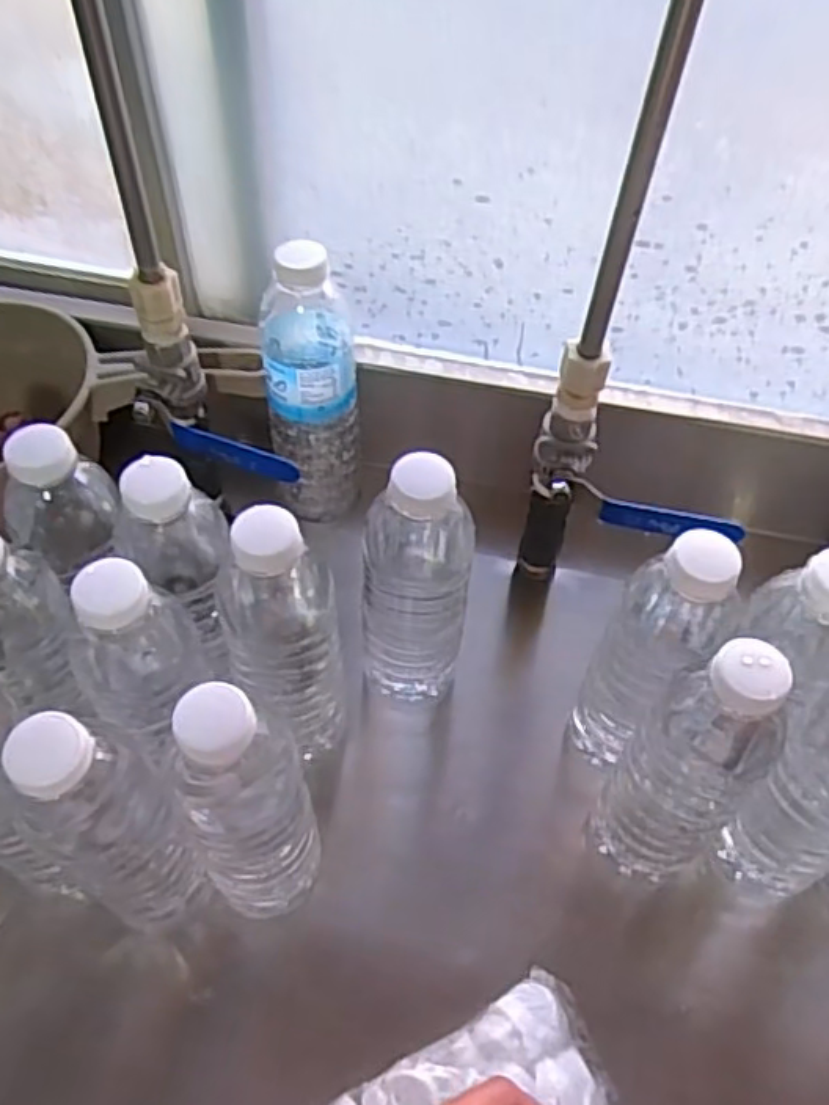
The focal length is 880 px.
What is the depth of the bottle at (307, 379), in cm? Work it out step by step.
Endpoints: (292, 239), (328, 520)
Real size ≈ 19.0 cm
Size in pixels = √((328 - 292)² + (520 - 239)²) = 283 px
Distance = focal length · real size / size in pixels = 880 · 19.0 / 283 = 59.1 cm
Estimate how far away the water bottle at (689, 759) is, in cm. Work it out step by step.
Endpoints: (779, 650), (613, 865)
Real size ≈ 13.6 cm
Size in pixels = √((779 - 613)² + (865 - 650)²) = 272 px
Distance = focal length · real size / size in pixels = 880 · 13.6 / 272 = 44.0 cm
